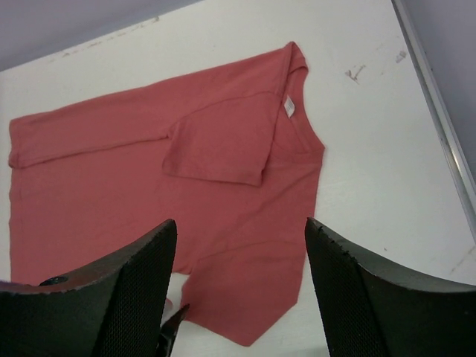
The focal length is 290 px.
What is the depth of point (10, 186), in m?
0.63
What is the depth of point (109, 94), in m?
0.61
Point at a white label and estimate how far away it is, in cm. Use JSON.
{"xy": [290, 107], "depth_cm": 51.2}
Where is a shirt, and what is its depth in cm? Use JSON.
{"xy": [213, 149], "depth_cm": 53.4}
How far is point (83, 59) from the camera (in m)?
0.65
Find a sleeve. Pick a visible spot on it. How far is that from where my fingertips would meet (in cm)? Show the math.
Where the fingertips would meet: pixel (241, 218), depth ~ 14.9 cm
Sleeve: pixel (239, 290), depth ~ 48.0 cm
Ahead = object depth - fingertip depth = 48.0 - 14.9 = 33.1 cm
Right of the fingertips ~ -0.7 cm
Down from the fingertips ~ 15.8 cm
Straight-line distance = sqrt(ahead**2 + right**2 + down**2) = sqrt(33.1**2 + (-0.7)**2 + 15.8**2) = 36.7 cm
